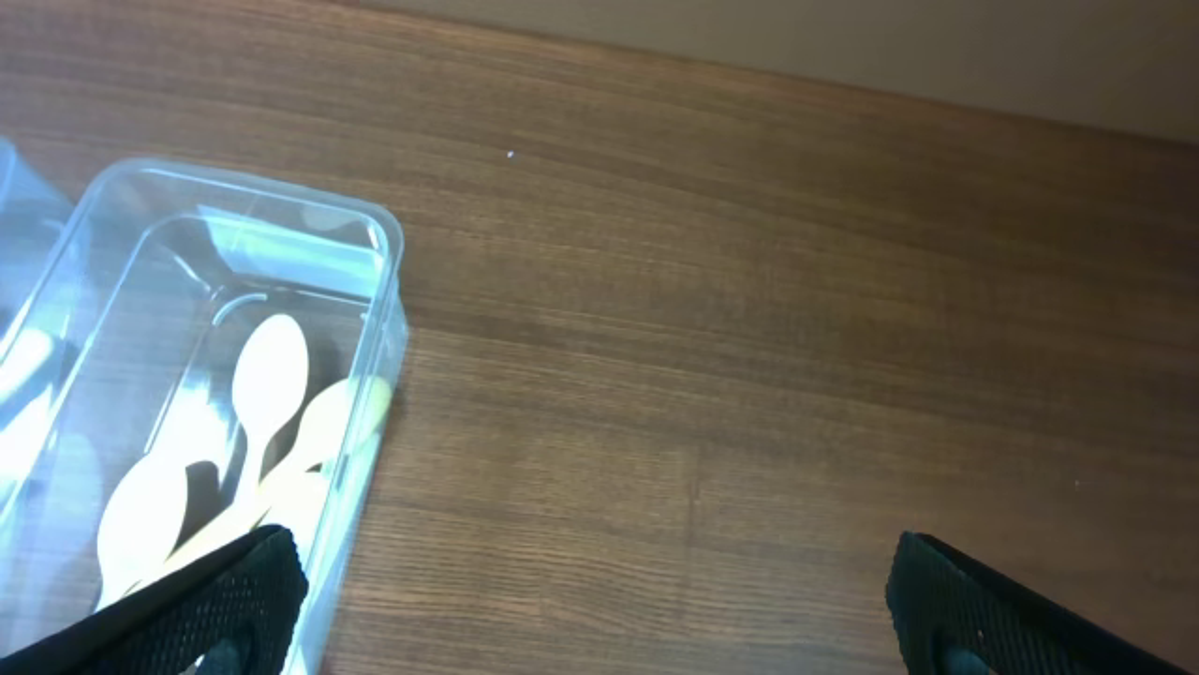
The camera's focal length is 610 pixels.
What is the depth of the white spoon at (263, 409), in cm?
32.0
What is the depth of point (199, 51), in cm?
40.0
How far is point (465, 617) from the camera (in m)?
0.305
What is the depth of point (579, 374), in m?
0.358
